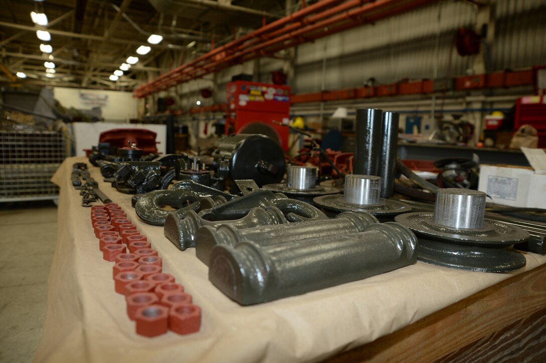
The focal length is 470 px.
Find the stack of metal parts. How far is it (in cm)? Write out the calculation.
Pixel: (464, 234)
Endpoints: (399, 215), (525, 257)
Size in pixels = √((525 - 399)² + (257 - 215)²) = 133 px
True size ≈ 22.9 cm
Depth = focal length × true size / size in pixels = 470 × 22.9 / 133 = 80.9 cm
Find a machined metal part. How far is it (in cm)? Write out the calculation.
Pixel: (308, 263)
Endpoints: (209, 278), (416, 243)
Size in pixels = √((416 - 209)² + (278 - 243)²) = 210 px
True size ≈ 28.5 cm
Depth = focal length × true size / size in pixels = 470 × 28.5 / 210 = 63.8 cm
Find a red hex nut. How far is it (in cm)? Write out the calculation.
Pixel: (152, 320)
Endpoints: (136, 326), (168, 314)
Size in pixels = √((168 - 136)² + (326 - 314)²) = 34 px
True size ≈ 3.9 cm
Depth = focal length × true size / size in pixels = 470 × 3.9 / 34 = 53.9 cm
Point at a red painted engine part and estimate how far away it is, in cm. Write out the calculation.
Pixel: (131, 137)
Endpoints: (100, 135), (156, 143)
Size in pixels = √((156 - 100)² + (143 - 135)²) = 57 px
True size ≈ 32.0 cm
Depth = focal length × true size / size in pixels = 470 × 32.0 / 57 = 263.9 cm
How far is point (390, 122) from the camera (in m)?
1.21
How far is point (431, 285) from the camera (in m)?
0.72
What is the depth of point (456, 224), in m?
0.83
